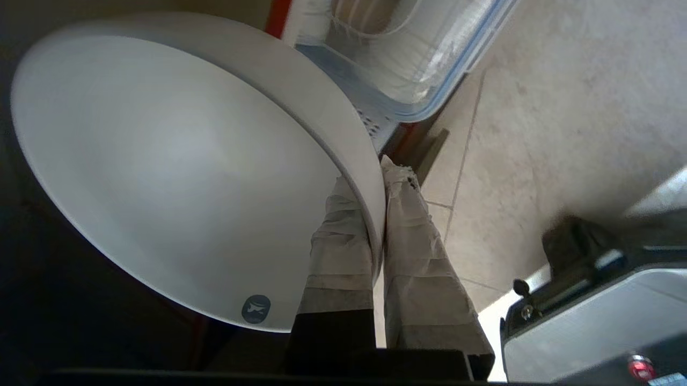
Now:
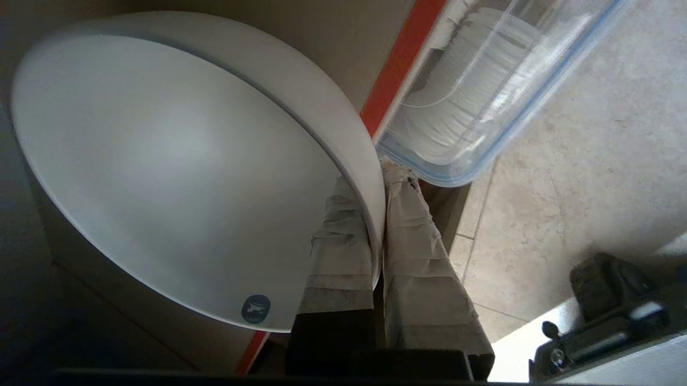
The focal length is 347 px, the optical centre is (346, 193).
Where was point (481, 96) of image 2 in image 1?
[437, 23]
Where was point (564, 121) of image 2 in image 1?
[535, 83]
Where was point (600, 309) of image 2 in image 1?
[567, 264]
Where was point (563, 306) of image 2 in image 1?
[539, 274]
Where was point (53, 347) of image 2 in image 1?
[23, 293]
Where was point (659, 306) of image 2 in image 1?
[620, 253]
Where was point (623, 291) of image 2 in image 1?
[591, 249]
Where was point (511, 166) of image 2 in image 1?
[485, 131]
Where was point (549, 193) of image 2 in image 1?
[522, 157]
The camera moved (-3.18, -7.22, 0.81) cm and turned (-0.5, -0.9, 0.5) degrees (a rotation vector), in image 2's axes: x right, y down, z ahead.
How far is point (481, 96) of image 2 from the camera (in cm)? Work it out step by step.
Match in image 1: (437, 23)
Lens distortion: small
Corrected for the turn = (437, 23) rotated by (0.5, 0.9, -0.5) degrees = (442, 18)
Disparity in y = 18 - 96 = -78 px
Pixels from centre = 18 - 193 = -175 px
Depth = (focal length * move down - pixels from centre * move ahead) / disparity = (347 * (-7.22) - (-175) * 0.81) / (-78) = (-2505.34 - (-141.75)) / (-78) = -2363.59 / (-78) = 30.3 cm
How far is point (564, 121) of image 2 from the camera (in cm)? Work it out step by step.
Match in image 1: (535, 83)
Lens distortion: small
Corrected for the turn = (535, 83) rotated by (0.5, 0.9, -0.5) degrees = (542, 77)
Disparity in y = 77 - 121 = -44 px
Pixels from centre = 77 - 193 = -116 px
Depth = (focal length * move down - pixels from centre * move ahead) / disparity = (347 * (-7.22) - (-116) * 0.81) / (-44) = (-2505.34 - (-93.96)) / (-44) = -2411.38 / (-44) = 54.8 cm
